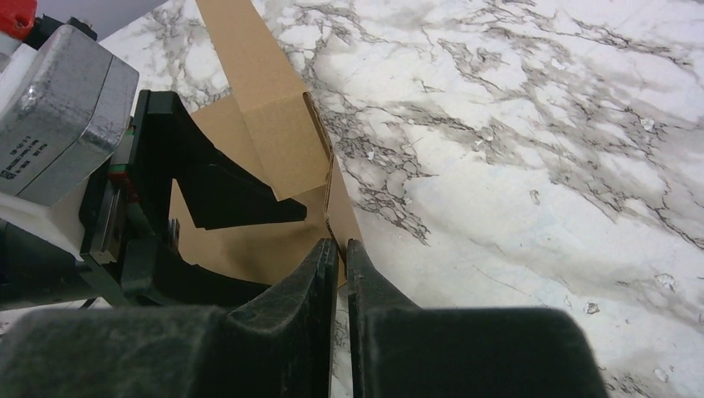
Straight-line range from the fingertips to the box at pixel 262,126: 59 millimetres.
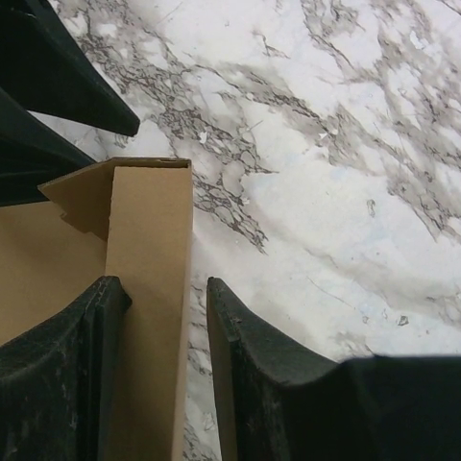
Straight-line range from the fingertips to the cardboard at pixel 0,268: 177 millimetres.
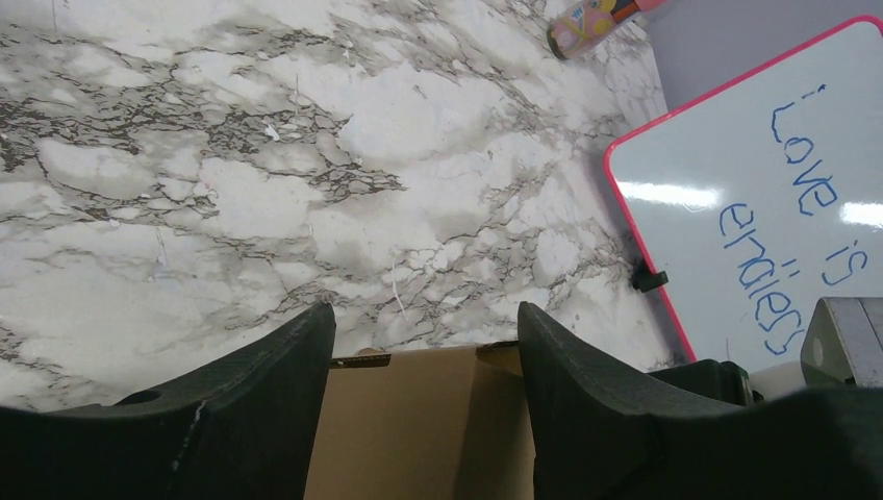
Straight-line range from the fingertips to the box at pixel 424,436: 39 millimetres.
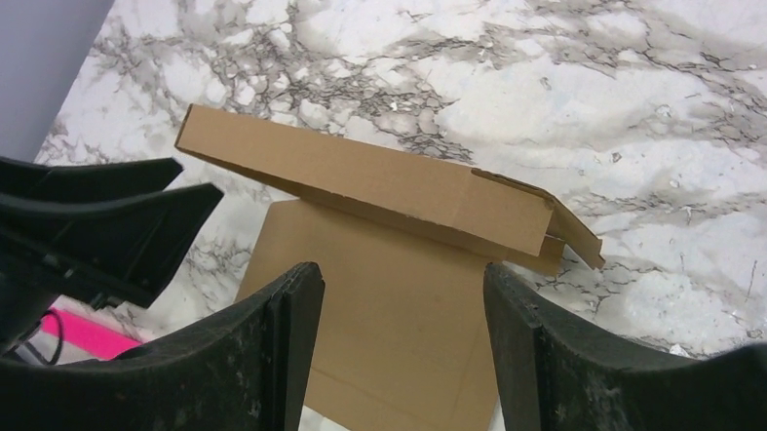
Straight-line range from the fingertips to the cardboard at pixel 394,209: 57 millimetres.
